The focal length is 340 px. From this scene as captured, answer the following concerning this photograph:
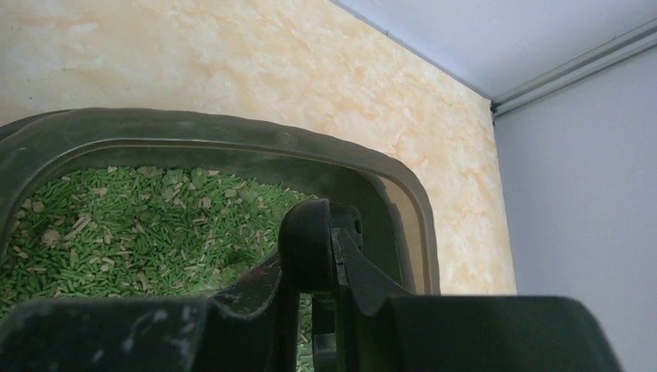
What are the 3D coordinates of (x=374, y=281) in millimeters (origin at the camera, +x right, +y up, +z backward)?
(12, -24, -87)

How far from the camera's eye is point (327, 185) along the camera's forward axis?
0.271 metres

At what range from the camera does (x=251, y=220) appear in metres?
0.244

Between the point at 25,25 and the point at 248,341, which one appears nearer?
the point at 248,341

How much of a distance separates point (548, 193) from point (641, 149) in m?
0.124

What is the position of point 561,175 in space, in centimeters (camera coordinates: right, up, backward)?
(35.9, 2.0, -51.2)

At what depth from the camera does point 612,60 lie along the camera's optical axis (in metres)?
0.477

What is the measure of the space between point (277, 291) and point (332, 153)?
0.106m

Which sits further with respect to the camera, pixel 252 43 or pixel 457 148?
pixel 457 148

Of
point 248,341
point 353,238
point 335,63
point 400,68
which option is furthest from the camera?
point 400,68

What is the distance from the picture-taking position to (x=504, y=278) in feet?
1.461

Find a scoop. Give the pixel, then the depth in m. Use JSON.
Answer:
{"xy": [309, 245], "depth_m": 0.093}

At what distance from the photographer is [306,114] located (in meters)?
0.324

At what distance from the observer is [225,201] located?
0.777ft

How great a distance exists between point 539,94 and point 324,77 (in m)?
0.414

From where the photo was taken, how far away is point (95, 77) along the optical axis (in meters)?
0.226

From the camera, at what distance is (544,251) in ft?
1.665

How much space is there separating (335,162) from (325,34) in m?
0.247
